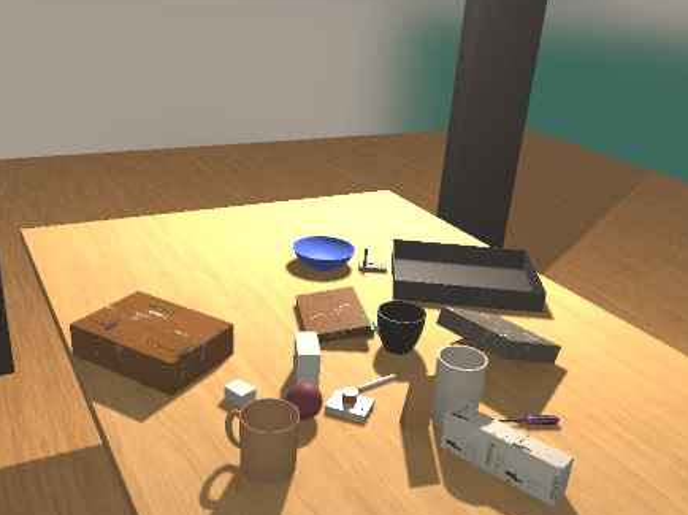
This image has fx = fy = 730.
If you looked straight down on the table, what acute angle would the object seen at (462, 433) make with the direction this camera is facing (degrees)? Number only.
51

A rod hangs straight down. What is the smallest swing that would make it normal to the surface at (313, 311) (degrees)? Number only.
9

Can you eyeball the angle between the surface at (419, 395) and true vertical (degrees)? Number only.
0

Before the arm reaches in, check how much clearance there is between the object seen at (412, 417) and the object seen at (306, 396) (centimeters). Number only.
12

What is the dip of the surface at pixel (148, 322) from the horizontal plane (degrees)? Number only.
0

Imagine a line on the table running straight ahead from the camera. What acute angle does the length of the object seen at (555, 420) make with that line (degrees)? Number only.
80

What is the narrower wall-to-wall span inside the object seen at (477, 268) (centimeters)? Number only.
23

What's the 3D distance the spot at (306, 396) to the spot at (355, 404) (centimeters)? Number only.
10

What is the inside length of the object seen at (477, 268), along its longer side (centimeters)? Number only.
31

